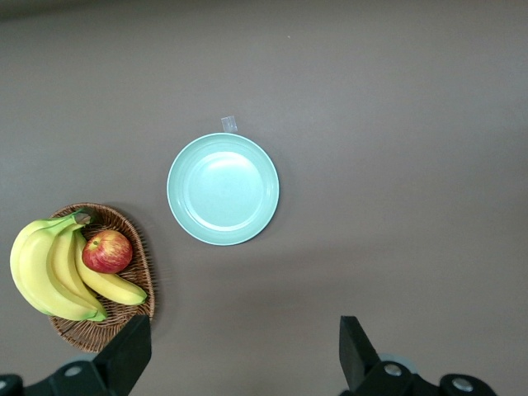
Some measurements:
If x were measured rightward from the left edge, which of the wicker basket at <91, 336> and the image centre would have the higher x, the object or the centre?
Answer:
The centre.
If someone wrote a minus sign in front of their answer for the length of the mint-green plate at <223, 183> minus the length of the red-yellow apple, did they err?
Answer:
Yes.
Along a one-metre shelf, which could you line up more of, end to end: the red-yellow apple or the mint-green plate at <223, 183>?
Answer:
The red-yellow apple.
